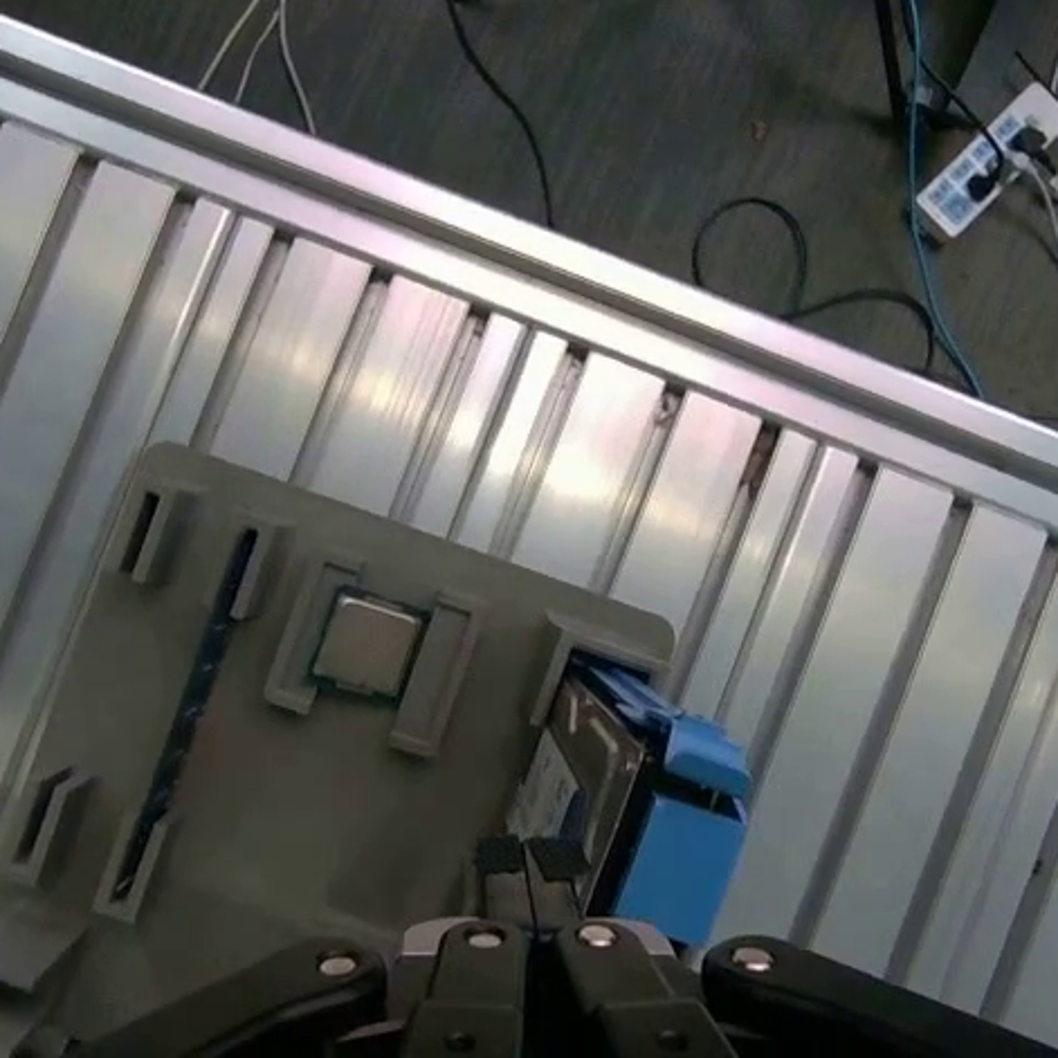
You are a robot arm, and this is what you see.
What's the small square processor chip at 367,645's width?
Just about 3.0 cm.
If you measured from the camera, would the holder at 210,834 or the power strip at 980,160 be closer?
The holder is closer to the camera.
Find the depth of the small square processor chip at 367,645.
I'd say 31.8 cm.
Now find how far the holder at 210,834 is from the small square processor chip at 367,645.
9.1 cm or so.
